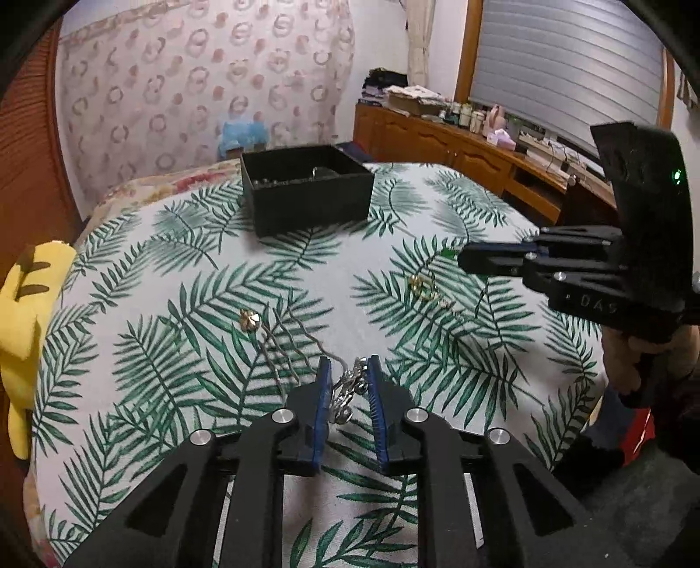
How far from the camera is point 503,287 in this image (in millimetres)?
245

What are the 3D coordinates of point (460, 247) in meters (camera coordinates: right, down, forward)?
(0.126, -0.057, 0.285)

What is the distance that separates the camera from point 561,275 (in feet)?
0.34

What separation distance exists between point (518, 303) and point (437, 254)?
0.10m

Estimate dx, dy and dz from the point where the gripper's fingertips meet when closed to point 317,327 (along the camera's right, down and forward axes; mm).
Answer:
(-23, -14, 61)

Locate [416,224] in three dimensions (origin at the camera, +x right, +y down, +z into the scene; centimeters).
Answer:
(8.0, -8.7, 30.6)

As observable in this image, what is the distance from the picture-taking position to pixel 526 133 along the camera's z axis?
122.9 cm

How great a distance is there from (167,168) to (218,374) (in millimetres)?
2145

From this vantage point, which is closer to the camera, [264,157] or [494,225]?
[264,157]

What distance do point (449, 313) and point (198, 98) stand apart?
7.070 ft

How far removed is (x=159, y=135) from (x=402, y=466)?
2238 millimetres

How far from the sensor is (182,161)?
1559 mm

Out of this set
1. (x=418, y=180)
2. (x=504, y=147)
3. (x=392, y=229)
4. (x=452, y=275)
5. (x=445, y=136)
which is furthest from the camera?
(x=445, y=136)

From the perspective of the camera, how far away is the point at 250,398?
0.486 ft

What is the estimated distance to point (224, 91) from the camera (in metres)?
1.37

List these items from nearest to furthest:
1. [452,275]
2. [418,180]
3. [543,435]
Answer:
[543,435]
[452,275]
[418,180]

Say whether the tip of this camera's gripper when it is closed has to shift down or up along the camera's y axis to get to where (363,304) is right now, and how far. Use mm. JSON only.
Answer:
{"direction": "up", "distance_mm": 29}

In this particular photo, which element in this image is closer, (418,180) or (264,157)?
(264,157)

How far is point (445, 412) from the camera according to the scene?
0.502 feet

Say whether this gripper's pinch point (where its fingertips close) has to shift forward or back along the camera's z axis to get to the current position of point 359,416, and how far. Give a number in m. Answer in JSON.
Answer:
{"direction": "forward", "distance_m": 0.018}

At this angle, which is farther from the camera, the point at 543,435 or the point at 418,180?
the point at 418,180

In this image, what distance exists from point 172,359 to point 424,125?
1.83 m

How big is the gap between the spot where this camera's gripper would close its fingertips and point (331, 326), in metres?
0.07

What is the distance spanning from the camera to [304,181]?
0.23 m

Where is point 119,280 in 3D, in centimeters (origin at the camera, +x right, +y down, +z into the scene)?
(-23.6, -1.8, 20.0)

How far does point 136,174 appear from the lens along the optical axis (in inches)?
54.57

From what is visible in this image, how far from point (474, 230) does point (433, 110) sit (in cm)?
169.1
